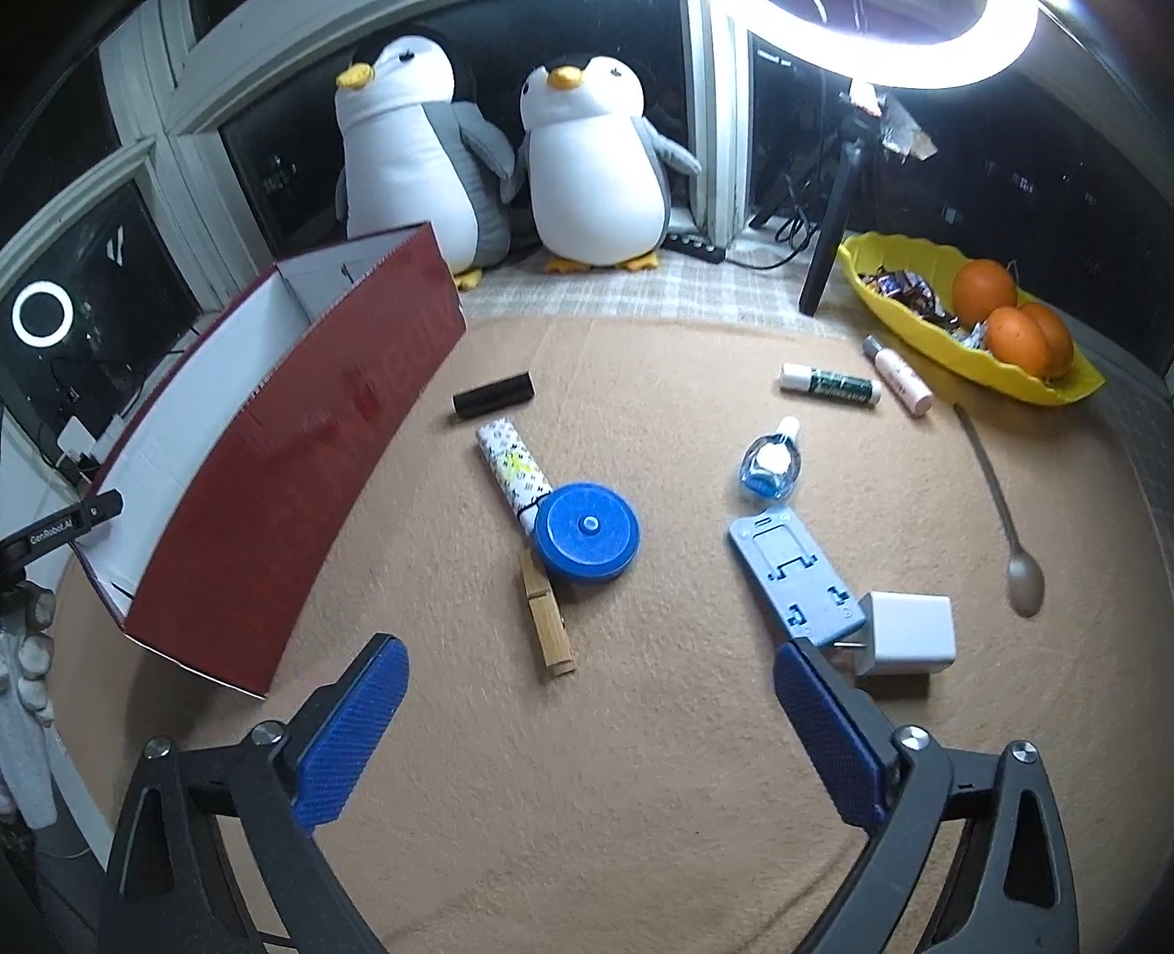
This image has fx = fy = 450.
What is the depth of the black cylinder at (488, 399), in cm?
29.1
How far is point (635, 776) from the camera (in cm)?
16.5
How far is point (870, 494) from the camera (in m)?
0.223
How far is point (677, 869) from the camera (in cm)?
14.0
